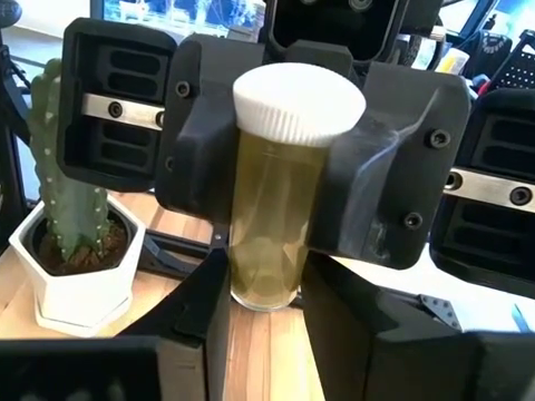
The white cap closer than 100 mm to the fingertips? Return a boolean.
True
